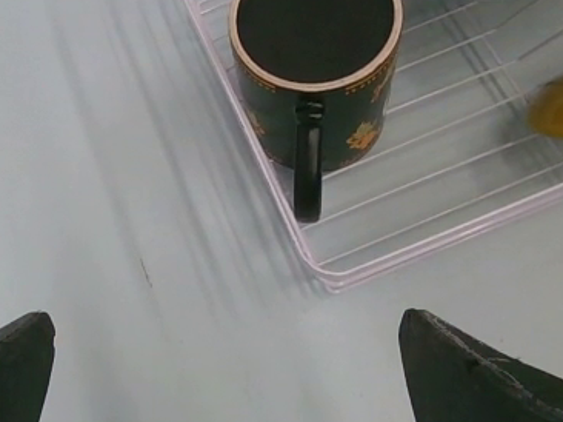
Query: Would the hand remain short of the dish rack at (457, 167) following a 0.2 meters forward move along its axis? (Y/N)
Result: Y
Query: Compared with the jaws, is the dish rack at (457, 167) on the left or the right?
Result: Right!
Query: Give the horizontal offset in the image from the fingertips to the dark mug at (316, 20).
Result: 5 centimeters to the right.
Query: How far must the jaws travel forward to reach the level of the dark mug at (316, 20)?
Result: The dark mug at (316, 20): 25 centimeters.
